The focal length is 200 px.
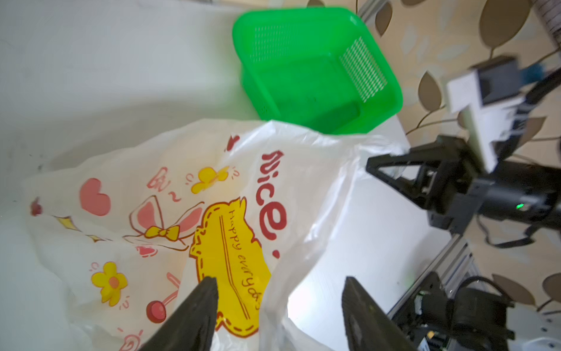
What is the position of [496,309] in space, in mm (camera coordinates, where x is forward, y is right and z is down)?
(325, 355, 206)

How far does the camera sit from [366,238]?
435 mm

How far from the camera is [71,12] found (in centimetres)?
30.5

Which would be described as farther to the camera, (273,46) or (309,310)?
(273,46)

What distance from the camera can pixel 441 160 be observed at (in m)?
0.203

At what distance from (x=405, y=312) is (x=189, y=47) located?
657 mm

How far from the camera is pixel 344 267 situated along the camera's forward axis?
1.287 feet

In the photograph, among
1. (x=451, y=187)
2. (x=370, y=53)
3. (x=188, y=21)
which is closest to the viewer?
(x=451, y=187)

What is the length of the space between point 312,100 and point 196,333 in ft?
1.527

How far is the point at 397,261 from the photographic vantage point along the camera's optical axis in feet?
1.496

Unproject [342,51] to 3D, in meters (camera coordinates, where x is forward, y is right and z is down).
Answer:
(0.529, 0.165, -0.310)

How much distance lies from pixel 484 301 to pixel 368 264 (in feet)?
0.605

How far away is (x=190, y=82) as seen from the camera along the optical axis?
14.00 inches

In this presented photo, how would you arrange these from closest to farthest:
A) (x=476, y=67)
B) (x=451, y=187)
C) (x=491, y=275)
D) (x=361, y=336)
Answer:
(x=361, y=336) < (x=476, y=67) < (x=451, y=187) < (x=491, y=275)

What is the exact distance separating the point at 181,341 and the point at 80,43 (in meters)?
0.432

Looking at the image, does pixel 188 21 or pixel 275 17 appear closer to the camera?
pixel 275 17

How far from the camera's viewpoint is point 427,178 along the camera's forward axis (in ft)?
0.751

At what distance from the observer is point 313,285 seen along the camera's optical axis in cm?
35.6

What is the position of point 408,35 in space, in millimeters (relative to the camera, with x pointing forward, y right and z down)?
(598, 387, -399)

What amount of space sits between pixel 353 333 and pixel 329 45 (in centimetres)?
58.8

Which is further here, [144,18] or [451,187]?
[144,18]

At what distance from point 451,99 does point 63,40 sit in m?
0.499

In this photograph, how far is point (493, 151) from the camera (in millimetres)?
180
